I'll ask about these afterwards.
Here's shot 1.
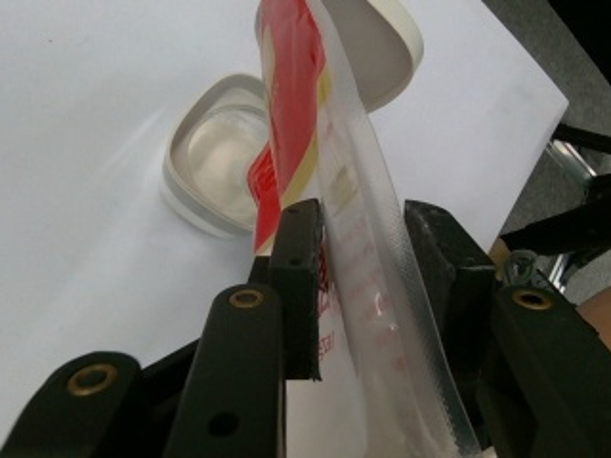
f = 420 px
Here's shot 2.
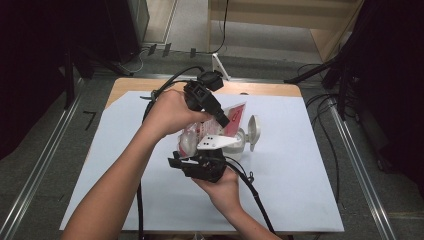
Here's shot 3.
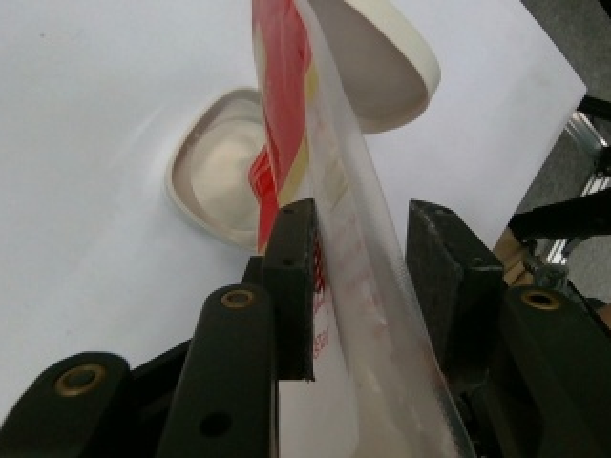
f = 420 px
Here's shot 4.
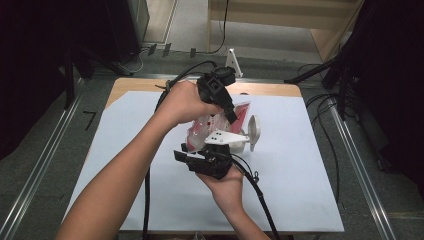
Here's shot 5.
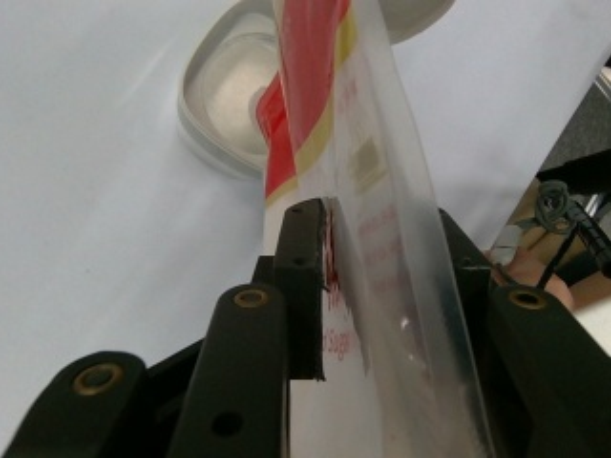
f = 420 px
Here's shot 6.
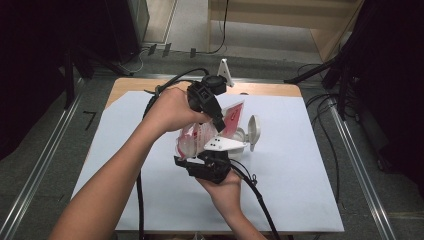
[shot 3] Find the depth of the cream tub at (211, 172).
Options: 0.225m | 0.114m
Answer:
0.225m
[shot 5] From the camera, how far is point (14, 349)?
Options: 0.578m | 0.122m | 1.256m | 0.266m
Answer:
0.266m
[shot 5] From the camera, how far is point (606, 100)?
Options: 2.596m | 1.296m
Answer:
1.296m
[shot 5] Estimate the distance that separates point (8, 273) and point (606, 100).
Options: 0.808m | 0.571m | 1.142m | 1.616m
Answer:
1.616m
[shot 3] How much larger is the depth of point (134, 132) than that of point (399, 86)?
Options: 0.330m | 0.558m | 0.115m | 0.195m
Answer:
0.115m
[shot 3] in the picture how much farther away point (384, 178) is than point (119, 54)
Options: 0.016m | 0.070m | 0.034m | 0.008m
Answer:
0.070m
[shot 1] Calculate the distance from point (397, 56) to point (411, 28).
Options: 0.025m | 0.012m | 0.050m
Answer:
0.012m
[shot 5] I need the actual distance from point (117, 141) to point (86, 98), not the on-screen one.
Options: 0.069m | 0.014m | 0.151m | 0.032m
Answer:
0.032m
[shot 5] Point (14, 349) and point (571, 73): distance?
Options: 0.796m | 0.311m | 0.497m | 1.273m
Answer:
0.497m
